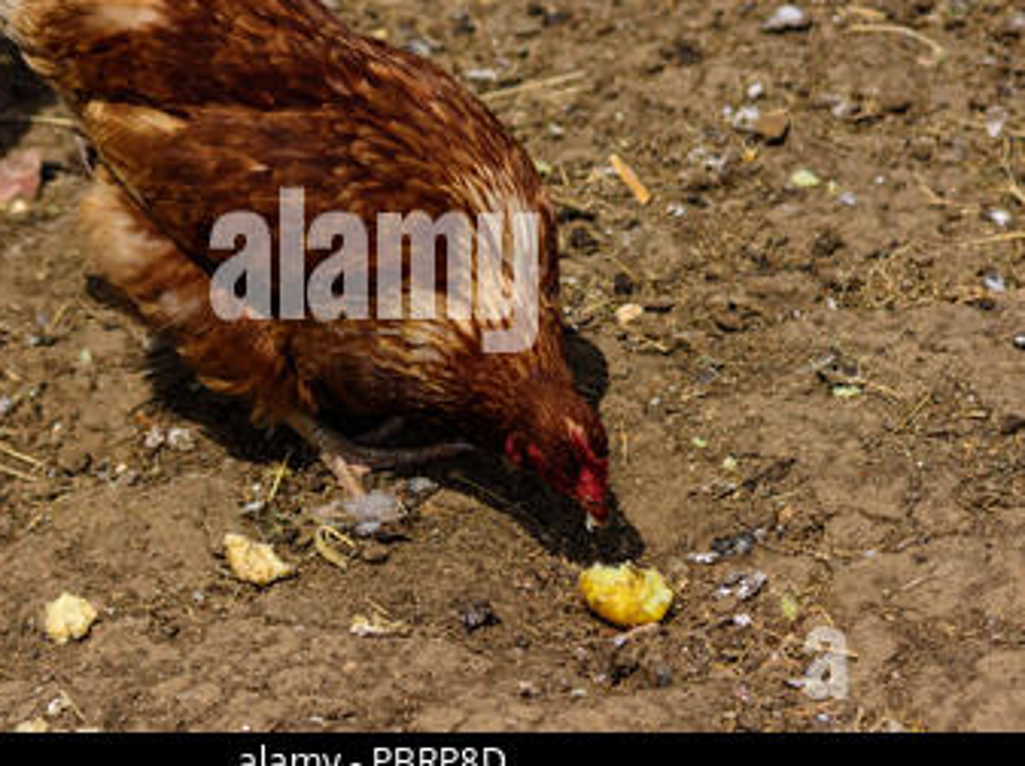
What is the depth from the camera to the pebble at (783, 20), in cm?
432.8
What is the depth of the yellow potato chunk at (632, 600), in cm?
286.3
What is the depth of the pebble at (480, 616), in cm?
292.7
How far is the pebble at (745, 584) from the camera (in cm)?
293.6
